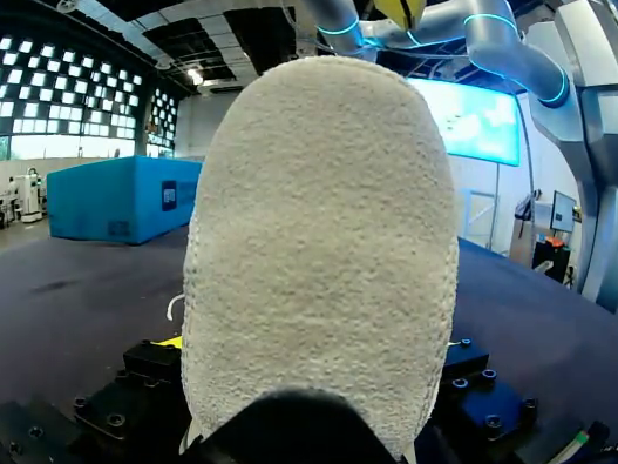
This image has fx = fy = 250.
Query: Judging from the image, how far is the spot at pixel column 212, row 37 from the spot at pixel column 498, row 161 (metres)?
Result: ~4.98 meters
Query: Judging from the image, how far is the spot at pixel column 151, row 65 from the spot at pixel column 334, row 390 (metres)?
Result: ~6.72 meters
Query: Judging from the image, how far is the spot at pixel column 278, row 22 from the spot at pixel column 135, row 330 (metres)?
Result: ~5.35 meters
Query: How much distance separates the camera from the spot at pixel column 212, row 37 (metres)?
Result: ~3.39 meters
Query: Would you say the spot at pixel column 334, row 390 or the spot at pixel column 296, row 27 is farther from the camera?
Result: the spot at pixel column 296, row 27
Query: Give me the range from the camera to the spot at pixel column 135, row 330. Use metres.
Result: ~0.13 meters
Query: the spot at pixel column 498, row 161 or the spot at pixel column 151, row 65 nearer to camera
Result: the spot at pixel column 498, row 161
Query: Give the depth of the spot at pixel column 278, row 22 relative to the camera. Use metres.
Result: ~3.52 meters
